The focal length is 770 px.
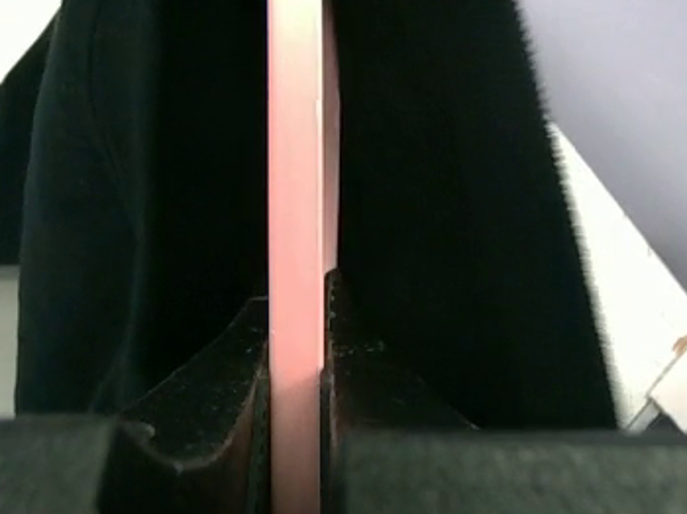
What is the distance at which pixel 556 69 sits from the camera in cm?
78.6

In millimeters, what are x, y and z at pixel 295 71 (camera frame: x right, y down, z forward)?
(-6, -24, 99)

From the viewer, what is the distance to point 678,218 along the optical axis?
76.0cm

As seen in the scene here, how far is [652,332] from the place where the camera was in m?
0.677

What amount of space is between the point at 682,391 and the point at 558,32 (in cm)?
36.8

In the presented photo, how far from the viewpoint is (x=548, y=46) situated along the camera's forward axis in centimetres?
78.1

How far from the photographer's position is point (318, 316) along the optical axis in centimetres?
9.8

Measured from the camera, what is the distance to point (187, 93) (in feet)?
0.506

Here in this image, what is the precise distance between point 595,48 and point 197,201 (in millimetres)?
681

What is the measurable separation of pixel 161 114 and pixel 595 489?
13.5 centimetres

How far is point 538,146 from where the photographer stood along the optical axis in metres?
0.132

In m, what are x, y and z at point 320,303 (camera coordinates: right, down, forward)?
(-0.003, 0.006, 0.098)

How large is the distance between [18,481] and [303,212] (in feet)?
0.206

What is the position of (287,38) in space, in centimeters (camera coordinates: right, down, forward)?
(-0.7, -2.9, 9.9)

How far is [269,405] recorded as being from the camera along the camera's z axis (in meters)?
0.094

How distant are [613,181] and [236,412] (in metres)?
0.771

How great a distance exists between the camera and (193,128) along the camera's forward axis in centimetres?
15.6
